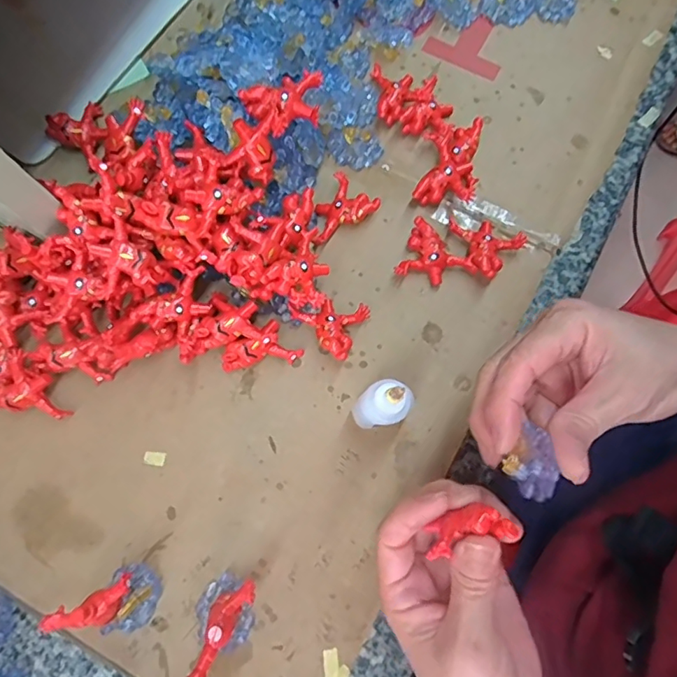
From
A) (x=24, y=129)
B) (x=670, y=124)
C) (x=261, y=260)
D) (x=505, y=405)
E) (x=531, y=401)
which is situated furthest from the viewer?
(x=670, y=124)

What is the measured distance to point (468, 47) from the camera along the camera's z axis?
0.379 metres

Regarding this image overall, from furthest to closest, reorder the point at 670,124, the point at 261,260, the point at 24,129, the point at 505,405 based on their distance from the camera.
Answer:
1. the point at 670,124
2. the point at 24,129
3. the point at 261,260
4. the point at 505,405

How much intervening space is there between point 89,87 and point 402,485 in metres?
0.336

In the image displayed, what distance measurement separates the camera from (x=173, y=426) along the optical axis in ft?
1.048

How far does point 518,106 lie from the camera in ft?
1.203

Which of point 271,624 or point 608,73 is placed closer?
point 271,624

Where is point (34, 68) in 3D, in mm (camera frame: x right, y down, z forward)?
(-210, -186, 358)

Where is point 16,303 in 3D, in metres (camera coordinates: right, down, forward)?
(-0.198, -0.022, 0.319)

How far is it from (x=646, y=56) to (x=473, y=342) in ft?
0.833

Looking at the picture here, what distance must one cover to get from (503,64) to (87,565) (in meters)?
0.429

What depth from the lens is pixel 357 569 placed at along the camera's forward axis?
299 mm

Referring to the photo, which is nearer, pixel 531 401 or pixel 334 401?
pixel 531 401

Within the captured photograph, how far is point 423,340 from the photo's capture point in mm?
329

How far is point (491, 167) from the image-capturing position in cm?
35.7

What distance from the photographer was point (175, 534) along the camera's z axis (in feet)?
0.993

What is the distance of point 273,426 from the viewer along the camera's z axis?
1.042ft

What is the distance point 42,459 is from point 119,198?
0.166 meters

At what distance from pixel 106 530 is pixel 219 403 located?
9.8 cm

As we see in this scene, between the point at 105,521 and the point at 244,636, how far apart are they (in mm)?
105

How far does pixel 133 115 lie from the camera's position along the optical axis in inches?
12.65

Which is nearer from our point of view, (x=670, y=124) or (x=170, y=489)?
(x=170, y=489)

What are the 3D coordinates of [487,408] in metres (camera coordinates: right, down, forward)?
(0.069, 0.033, 0.242)
